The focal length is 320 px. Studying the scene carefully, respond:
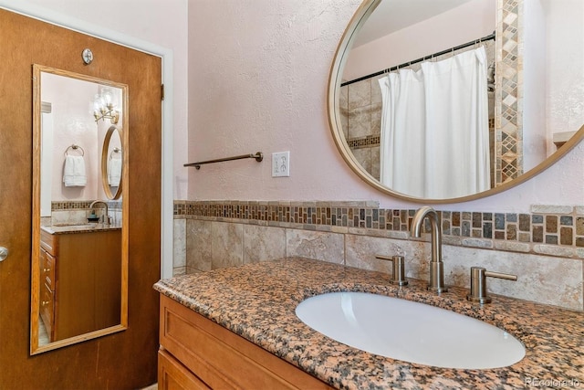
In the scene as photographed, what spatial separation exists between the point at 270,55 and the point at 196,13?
33.8 inches

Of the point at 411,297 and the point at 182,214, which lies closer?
the point at 411,297

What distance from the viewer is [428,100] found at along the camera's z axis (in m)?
0.97

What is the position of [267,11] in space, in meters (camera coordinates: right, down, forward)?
(-0.12, -0.89, 1.52)

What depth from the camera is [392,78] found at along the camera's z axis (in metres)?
1.06

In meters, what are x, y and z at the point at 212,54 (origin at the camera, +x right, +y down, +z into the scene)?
(-0.47, -0.83, 1.87)

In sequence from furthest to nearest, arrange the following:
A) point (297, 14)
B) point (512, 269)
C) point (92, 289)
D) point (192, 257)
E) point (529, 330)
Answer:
point (192, 257), point (92, 289), point (297, 14), point (512, 269), point (529, 330)

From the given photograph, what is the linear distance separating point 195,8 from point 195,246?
150cm

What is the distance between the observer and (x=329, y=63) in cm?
123

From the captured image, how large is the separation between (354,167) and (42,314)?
62.0 inches

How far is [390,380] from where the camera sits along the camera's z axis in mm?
431

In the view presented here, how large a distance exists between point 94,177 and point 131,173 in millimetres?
178

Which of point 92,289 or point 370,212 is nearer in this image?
point 370,212

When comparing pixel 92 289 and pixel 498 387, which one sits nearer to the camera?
pixel 498 387

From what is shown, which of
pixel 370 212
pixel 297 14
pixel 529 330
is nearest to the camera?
pixel 529 330

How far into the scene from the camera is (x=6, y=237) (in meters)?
1.39

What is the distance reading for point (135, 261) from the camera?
5.74 ft

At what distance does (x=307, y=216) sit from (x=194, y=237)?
94cm

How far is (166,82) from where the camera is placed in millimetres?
1913

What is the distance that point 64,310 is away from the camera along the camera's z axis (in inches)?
60.8

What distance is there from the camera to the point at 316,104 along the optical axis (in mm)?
1282

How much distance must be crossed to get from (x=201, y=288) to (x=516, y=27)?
107 centimetres

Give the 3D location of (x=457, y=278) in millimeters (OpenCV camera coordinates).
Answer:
(465, 233, 885)
